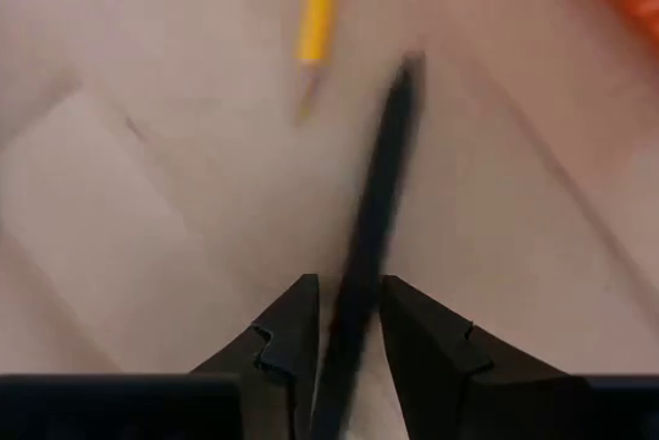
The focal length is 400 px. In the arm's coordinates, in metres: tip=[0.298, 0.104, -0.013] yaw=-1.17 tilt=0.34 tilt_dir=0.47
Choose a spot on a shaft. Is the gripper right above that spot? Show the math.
Shaft: pixel (355, 281)
Where the gripper would land: (356, 290)
Offset right in the picture ~ 0.000 m
Offset up in the picture ~ 0.002 m
Picture right, in the arm's axes = (cos(yaw), sin(yaw)) = (cos(-1.17), sin(-1.17)) = (0.390, -0.921)
Picture up, in the arm's axes = (-sin(yaw), cos(yaw)) = (0.921, 0.390)
Move = offset right * picture right + offset up * picture up = 0.000 * (0.390, -0.921) + 0.002 * (0.921, 0.390) = (0.002, 0.001) m
Target = tip + move = (0.298, 0.104) + (0.002, 0.001) = (0.300, 0.105) m
Distance to move = sqrt(0.002**2 + 0.001**2) = 0.002 m
Lined up (within 0.02 m)? 0.002 < 0.02, so yes
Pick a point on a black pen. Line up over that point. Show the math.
Black pen: pixel (375, 183)
Where the gripper would land: (356, 290)
Offset right in the picture ~ 0.005 m
Offset up in the picture ~ 0.029 m
Picture right, in the arm's axes = (cos(yaw), sin(yaw)) = (cos(-1.17), sin(-1.17)) = (0.390, -0.921)
Picture up, in the arm's axes = (-sin(yaw), cos(yaw)) = (0.921, 0.390)
Move = offset right * picture right + offset up * picture up = 0.005 * (0.390, -0.921) + 0.029 * (0.921, 0.390) = (0.029, 0.007) m
Target = tip + move = (0.298, 0.104) + (0.029, 0.007) = (0.327, 0.111) m
Distance to move = sqrt(0.029**2 + 0.007**2) = 0.030 m
Already lined up (within 0.02 m)? 0.030 >= 0.02, so no
